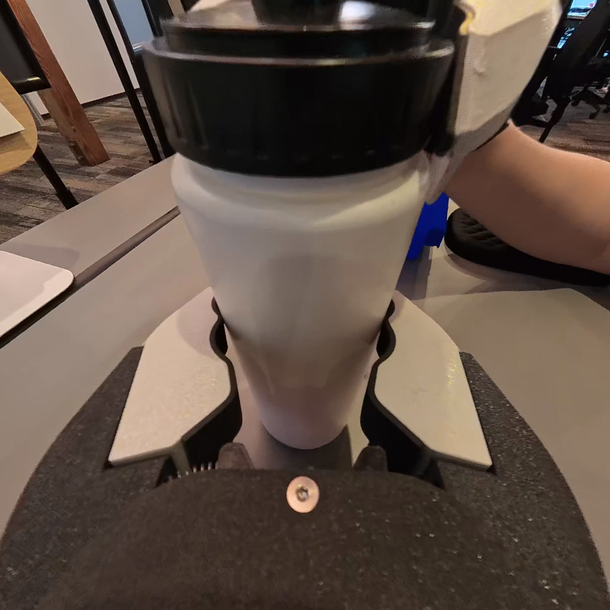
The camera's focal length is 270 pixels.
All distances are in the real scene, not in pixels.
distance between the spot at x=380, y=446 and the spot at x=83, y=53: 5.729 meters.
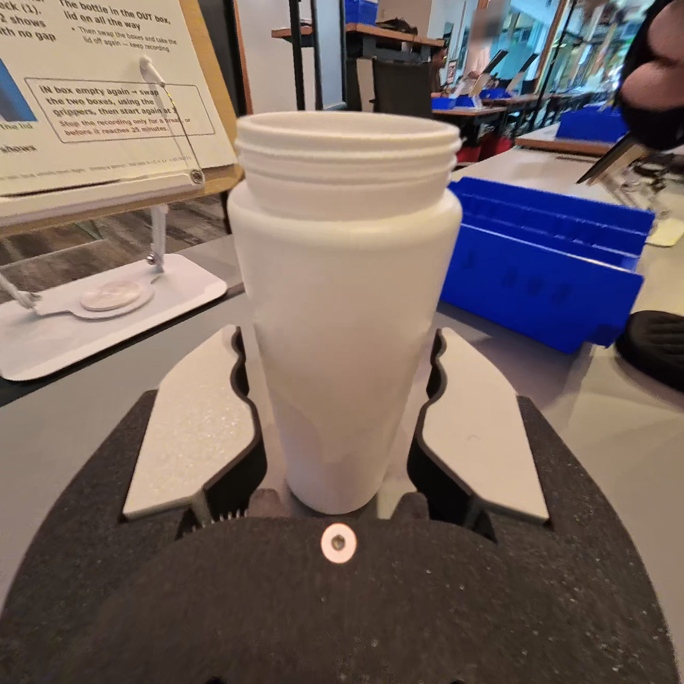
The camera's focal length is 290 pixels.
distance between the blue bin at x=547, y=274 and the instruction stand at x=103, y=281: 0.522 meters.
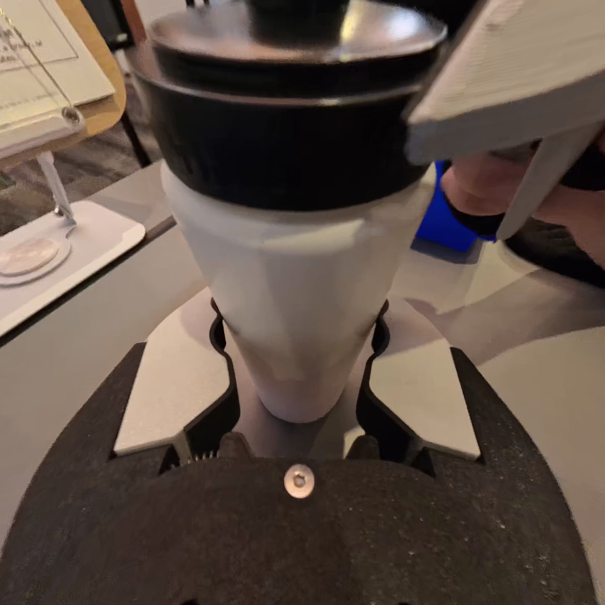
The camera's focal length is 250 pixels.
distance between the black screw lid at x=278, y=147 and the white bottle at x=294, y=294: 0.033 meters.
